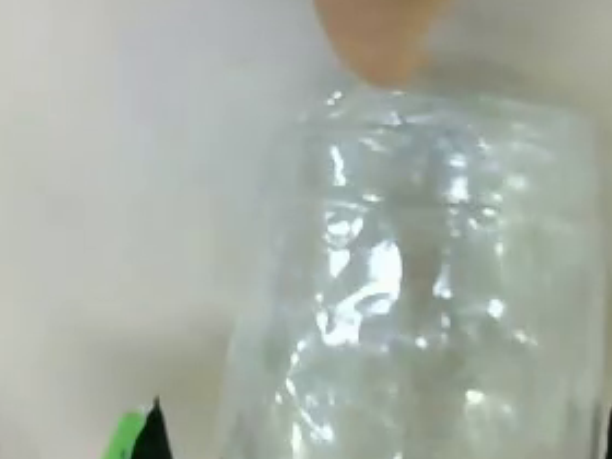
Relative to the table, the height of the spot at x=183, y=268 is 0.0 centimetres.
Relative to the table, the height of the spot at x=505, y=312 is 3.3 centimetres.
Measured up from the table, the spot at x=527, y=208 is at 2.5 centimetres.
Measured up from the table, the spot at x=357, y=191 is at 2.3 centimetres.
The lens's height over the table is 17.3 centimetres.
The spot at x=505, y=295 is 3.2 centimetres above the table.
